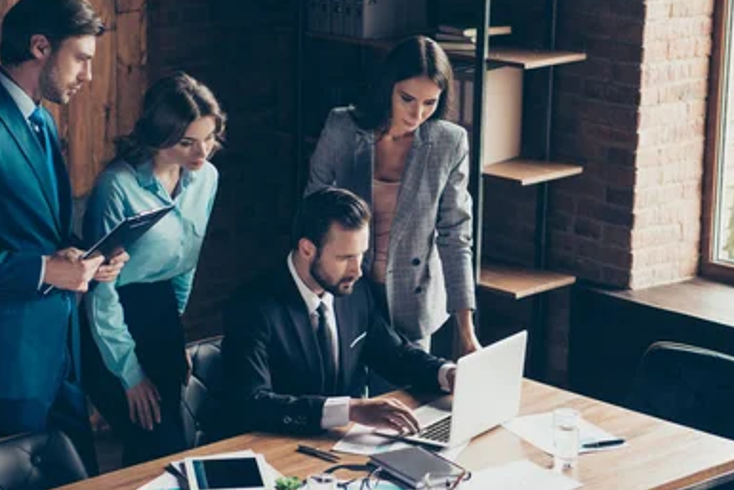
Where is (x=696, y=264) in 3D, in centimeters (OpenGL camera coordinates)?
(126, -7, -637)

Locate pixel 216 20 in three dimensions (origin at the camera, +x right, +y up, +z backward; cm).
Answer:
(-62, 93, -684)

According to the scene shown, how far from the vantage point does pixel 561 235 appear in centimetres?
636

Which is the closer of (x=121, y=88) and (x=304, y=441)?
(x=304, y=441)

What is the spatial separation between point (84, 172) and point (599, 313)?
2.03 m

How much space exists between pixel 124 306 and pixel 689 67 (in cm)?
249

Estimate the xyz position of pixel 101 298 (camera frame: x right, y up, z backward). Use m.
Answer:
(-0.72, -0.15, -4.51)

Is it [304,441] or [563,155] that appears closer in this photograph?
[304,441]

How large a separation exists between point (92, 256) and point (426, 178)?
4.28 feet

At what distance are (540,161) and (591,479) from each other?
7.62 feet

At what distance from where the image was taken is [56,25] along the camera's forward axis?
4.34 m

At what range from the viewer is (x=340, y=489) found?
13.0 feet

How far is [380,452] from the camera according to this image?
13.8 ft

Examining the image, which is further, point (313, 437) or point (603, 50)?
point (603, 50)

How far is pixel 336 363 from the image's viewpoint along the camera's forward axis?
461 centimetres

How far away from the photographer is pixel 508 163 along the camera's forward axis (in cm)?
626

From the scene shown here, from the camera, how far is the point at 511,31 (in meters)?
6.34

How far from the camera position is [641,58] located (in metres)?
5.95

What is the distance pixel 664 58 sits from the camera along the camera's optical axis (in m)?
6.03

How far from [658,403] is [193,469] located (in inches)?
63.2

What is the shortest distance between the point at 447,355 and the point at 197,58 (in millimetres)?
1627
